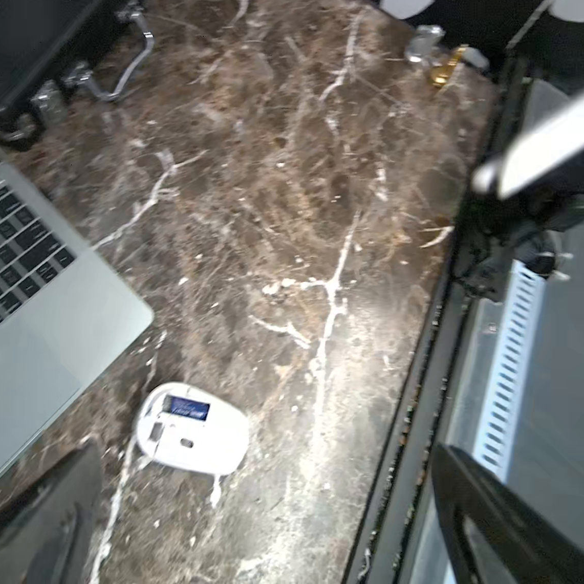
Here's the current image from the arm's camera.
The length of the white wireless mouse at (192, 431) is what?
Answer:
9.7 cm.
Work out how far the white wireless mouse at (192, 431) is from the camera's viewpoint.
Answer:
29.2 cm.
